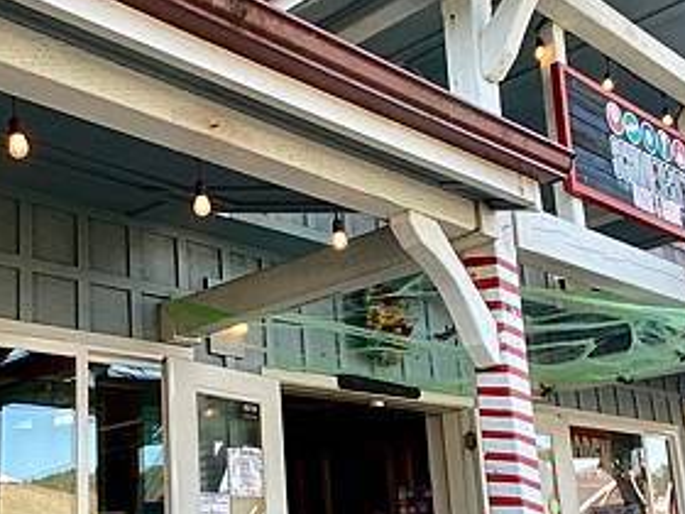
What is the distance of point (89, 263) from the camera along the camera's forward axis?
15.5ft

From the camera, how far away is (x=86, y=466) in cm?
452

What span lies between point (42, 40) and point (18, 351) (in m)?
2.14

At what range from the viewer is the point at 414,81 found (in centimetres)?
347

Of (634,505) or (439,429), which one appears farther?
(634,505)

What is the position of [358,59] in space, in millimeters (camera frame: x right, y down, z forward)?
(48, -613, 3263)

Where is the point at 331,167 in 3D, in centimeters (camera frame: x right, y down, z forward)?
(-4, -29, 338)

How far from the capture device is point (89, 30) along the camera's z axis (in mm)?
2590

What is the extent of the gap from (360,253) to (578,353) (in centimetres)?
224

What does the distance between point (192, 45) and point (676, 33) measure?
14.7ft

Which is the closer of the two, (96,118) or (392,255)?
(96,118)

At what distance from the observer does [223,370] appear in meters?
5.15

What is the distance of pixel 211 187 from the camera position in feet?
15.4

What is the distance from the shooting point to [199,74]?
9.36ft

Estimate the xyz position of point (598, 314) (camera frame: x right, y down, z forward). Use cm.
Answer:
(128, 29, 515)

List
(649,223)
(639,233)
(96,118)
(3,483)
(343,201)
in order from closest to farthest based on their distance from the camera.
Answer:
(96,118), (343,201), (3,483), (649,223), (639,233)

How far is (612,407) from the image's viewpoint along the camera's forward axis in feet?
26.3

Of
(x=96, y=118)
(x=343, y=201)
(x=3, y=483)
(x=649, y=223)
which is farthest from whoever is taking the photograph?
(x=649, y=223)

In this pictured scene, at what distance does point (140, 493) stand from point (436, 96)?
240cm

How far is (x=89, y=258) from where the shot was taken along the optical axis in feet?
15.5

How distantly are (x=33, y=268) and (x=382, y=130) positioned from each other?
1.90m

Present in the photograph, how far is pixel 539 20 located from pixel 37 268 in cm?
309
